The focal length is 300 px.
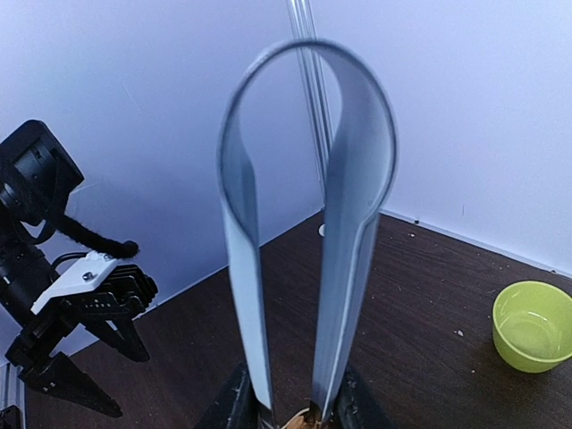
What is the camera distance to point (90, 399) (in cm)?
16.0

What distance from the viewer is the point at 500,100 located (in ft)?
1.089

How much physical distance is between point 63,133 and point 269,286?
1.246 feet

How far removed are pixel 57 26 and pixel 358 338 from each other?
0.576 meters

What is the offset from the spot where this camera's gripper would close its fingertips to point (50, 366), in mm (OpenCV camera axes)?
(-160, 47, 45)

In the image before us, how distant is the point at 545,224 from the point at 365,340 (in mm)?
320

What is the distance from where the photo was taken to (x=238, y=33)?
46.2 centimetres

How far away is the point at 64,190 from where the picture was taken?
185mm

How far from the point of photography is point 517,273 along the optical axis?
348mm

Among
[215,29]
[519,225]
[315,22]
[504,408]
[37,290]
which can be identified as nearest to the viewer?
[37,290]

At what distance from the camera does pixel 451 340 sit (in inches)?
11.52

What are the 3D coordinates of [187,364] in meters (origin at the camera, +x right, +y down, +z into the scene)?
(-0.129, 0.190, 0.332)

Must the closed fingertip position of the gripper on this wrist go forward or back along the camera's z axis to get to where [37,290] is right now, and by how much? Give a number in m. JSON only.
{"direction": "forward", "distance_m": 0.072}

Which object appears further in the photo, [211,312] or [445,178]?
[445,178]

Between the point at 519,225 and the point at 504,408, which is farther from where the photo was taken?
the point at 519,225

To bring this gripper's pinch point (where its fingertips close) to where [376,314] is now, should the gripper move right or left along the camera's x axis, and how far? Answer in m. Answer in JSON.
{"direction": "right", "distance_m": 0.107}

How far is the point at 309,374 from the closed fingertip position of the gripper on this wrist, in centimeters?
24.1

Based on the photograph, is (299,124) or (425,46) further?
(299,124)

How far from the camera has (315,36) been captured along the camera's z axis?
53.2 centimetres

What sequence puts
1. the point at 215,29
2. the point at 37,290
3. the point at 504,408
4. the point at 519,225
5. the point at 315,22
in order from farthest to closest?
the point at 315,22 → the point at 215,29 → the point at 519,225 → the point at 504,408 → the point at 37,290

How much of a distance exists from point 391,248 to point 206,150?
1.135 ft

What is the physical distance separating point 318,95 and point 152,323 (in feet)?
1.704

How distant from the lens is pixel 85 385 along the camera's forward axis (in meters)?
0.158

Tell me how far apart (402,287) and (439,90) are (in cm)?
29.9

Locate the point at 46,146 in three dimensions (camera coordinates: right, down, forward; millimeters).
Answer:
(-183, -50, 172)

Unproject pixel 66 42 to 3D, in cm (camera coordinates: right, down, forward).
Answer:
(-31.3, -23.7, 29.6)

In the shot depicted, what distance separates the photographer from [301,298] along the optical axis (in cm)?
41.0
